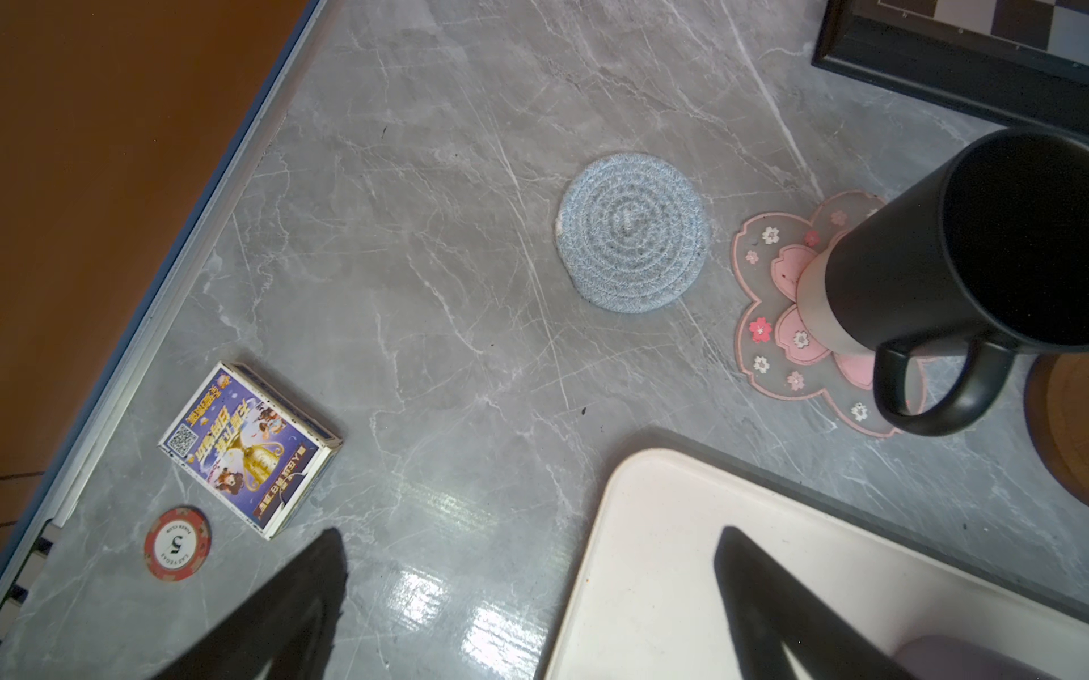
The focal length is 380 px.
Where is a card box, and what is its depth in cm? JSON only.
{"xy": [250, 441], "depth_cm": 23.0}
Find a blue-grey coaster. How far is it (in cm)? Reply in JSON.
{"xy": [633, 233], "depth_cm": 26.1}
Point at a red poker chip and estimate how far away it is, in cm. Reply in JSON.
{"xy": [176, 544], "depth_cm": 23.6}
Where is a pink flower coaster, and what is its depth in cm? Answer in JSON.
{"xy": [772, 329], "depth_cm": 25.3}
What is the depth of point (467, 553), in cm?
23.4
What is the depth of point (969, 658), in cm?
20.0
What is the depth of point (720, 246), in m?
0.265
